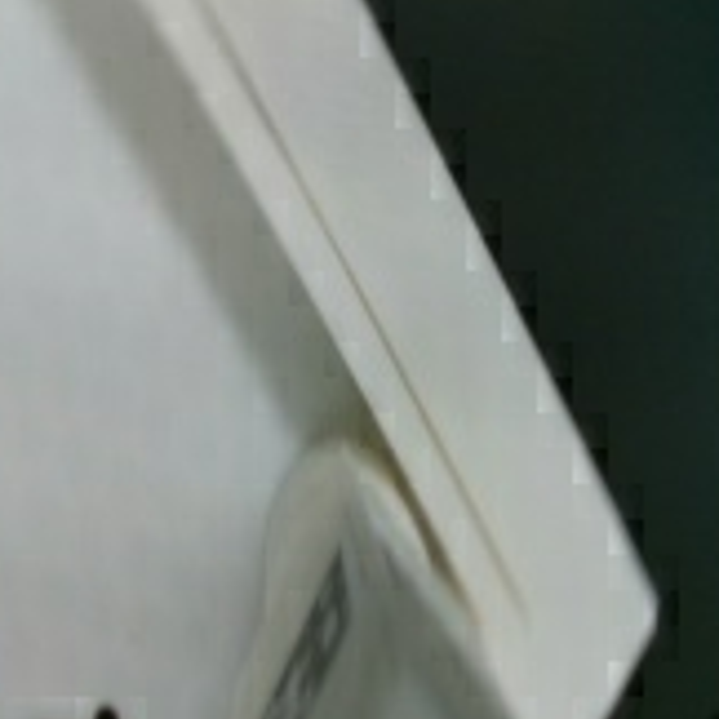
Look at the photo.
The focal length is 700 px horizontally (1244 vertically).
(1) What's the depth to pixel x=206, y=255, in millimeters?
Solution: 147 mm.
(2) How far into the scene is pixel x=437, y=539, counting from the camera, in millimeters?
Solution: 133 mm.
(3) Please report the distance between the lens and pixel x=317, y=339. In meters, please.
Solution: 0.151 m.
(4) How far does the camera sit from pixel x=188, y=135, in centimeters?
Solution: 14.5 cm.
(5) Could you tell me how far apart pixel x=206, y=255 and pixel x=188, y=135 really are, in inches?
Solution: 0.6 in.
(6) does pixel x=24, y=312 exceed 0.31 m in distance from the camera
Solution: No.
